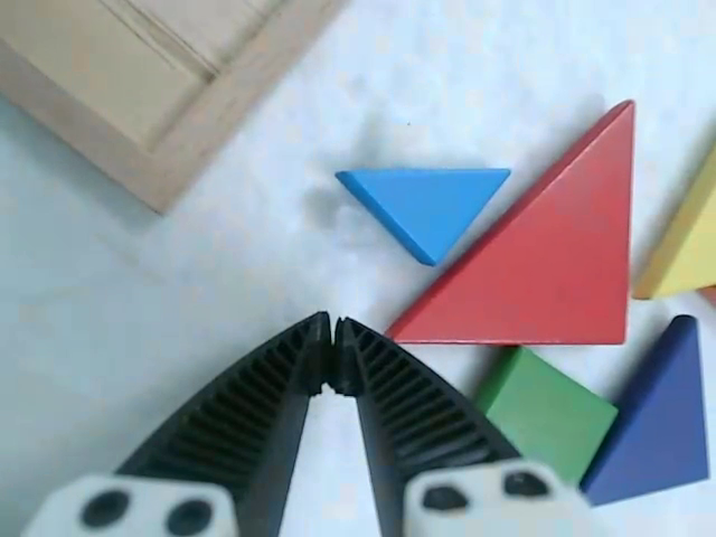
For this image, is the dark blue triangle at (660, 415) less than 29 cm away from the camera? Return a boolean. True
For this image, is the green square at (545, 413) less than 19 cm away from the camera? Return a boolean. True
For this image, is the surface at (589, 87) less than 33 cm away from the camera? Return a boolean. True
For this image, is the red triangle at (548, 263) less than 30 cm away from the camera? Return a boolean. True
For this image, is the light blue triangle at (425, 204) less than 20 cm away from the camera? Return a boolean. True
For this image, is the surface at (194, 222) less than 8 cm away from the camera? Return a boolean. False
